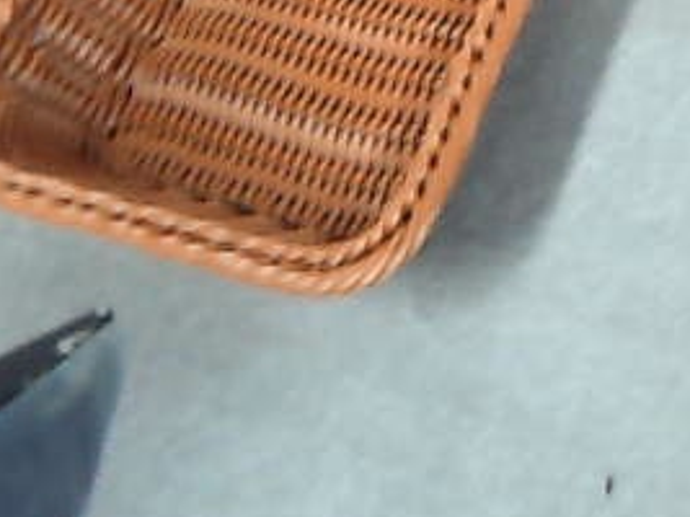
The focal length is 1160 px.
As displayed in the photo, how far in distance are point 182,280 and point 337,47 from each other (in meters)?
0.10

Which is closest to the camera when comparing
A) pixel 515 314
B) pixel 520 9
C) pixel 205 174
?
pixel 520 9

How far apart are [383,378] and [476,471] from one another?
46 mm

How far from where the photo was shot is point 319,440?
405 millimetres

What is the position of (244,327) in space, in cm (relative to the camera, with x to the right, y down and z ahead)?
(-3.5, 2.4, 43.0)

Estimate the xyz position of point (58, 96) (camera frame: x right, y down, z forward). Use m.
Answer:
(-0.106, -0.062, 0.461)

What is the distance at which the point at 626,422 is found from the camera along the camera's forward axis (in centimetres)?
37.4

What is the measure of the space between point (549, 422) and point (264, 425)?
0.10 meters

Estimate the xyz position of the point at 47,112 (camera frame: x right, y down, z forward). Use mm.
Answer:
(-109, -56, 458)

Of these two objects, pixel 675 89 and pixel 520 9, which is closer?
pixel 520 9

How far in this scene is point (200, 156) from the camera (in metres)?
0.45

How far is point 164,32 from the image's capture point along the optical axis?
0.48 m

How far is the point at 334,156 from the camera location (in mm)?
434

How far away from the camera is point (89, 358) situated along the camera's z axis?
0.12 m

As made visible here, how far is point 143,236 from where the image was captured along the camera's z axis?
14.96 inches

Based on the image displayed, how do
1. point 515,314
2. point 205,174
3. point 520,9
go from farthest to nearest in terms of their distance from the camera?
point 205,174, point 515,314, point 520,9

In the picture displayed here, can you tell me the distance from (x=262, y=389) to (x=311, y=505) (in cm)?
4.5

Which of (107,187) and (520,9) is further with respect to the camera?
(107,187)

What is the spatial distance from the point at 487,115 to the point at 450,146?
0.07 meters

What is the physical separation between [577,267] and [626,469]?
7.0cm

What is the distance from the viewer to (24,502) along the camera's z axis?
0.360 ft

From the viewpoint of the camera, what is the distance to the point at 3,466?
0.11 meters
